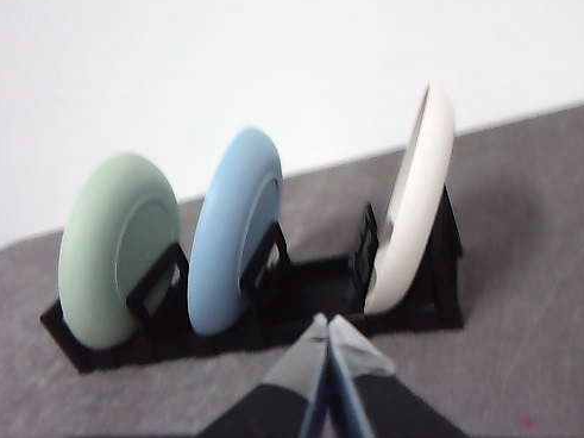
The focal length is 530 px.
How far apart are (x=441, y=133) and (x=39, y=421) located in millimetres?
458

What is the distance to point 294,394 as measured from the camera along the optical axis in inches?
3.62

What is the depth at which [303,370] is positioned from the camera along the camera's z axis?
10.1 centimetres

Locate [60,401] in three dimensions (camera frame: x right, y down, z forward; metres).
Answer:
(-0.229, 0.181, 0.548)

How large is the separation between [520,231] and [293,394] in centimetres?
47.3

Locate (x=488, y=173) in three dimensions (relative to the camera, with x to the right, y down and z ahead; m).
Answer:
(0.236, -0.055, 0.634)

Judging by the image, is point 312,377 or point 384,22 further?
point 384,22

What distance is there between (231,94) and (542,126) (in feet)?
1.48

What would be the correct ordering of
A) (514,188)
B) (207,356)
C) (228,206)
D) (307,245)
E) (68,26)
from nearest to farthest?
(228,206), (207,356), (514,188), (307,245), (68,26)

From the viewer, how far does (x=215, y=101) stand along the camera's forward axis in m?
0.85

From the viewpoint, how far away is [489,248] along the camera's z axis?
50.5cm

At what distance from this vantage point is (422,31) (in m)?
0.72

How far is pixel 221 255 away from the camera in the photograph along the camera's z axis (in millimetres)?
434

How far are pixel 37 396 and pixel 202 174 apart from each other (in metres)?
0.45

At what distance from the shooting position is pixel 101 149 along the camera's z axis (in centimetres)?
93.8

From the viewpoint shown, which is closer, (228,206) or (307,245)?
(228,206)

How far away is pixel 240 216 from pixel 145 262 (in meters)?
0.16

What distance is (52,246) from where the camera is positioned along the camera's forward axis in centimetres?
97.5

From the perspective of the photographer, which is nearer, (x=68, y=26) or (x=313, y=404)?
(x=313, y=404)

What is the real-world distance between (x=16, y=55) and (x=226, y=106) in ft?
1.14

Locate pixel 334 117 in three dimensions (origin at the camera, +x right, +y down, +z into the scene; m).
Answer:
(0.065, -0.154, 0.811)

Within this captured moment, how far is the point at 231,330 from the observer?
1.649 ft

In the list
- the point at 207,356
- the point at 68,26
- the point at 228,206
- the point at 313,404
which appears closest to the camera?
the point at 313,404
